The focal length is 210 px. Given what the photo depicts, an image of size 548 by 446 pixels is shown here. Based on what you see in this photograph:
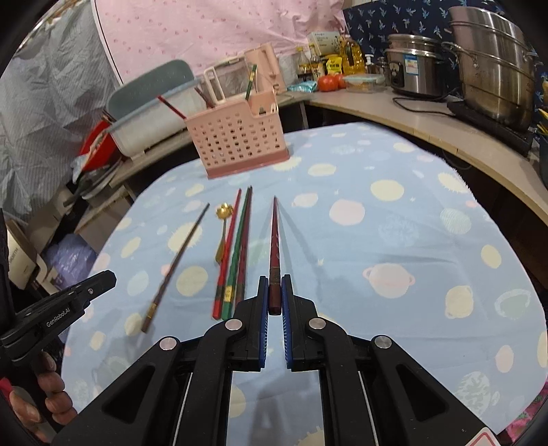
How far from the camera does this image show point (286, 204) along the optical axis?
1.001ft

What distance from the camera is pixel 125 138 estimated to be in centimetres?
58.0

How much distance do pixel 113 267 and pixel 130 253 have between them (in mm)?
46

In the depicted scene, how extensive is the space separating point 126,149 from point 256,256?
28.91 inches

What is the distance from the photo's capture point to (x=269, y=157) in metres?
0.411

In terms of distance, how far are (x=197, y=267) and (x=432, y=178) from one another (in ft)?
1.247

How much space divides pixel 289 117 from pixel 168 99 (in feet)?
1.518

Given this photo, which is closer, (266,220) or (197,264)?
(197,264)

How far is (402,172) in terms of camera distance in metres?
0.298

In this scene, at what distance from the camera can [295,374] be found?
0.142m

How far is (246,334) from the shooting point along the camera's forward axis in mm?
72

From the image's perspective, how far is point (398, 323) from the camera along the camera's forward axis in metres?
0.149

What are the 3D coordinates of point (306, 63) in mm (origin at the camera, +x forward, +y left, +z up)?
(871, -166, 897)

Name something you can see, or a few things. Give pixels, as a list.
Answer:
- dark red chopstick (274,240)

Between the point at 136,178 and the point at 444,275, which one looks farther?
the point at 136,178

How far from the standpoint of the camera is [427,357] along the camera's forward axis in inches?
4.61

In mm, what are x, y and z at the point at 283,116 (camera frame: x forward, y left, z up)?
(746, -29, 444)

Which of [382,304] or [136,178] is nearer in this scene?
[382,304]
